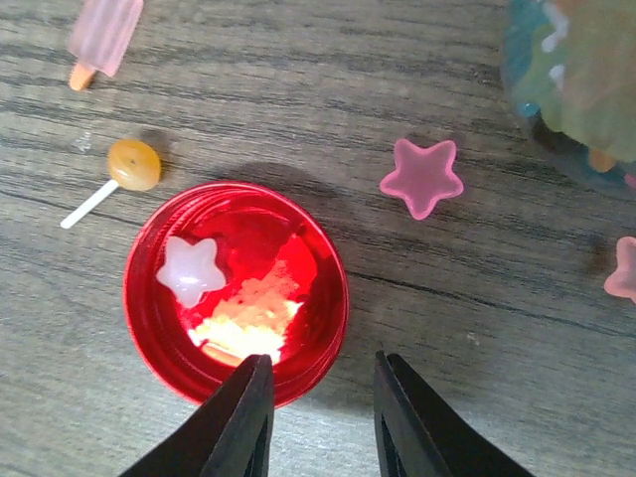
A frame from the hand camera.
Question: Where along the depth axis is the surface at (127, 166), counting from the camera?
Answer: 10.7 centimetres

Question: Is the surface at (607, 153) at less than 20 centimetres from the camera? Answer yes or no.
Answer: yes

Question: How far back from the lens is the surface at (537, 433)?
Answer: 10.8 centimetres

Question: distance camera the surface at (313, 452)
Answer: 11.9 centimetres

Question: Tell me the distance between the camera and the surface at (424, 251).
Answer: 10.9 centimetres

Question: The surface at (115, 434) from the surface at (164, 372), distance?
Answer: 3.8 centimetres

